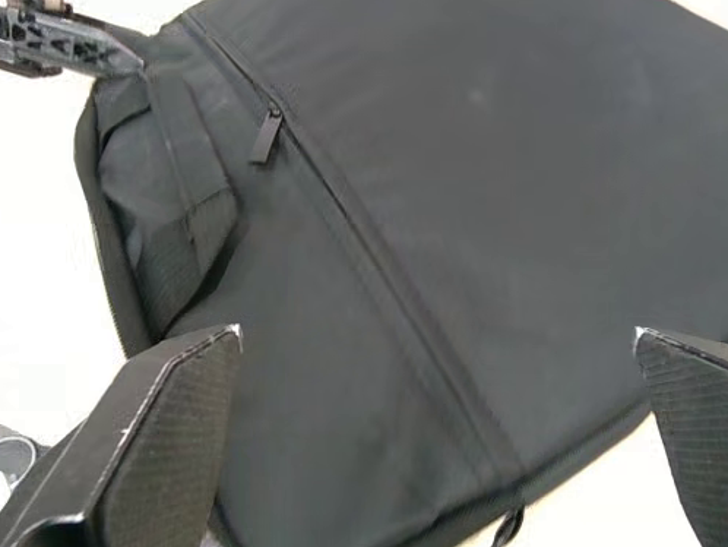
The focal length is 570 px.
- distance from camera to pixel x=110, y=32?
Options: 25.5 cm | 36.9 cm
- 36.9 cm
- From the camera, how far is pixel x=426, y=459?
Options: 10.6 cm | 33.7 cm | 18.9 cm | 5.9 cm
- 18.9 cm
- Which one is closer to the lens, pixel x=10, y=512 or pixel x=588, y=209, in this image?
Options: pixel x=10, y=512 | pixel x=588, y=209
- pixel x=10, y=512
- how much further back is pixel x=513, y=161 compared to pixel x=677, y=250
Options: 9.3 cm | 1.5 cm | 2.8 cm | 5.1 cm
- 5.1 cm
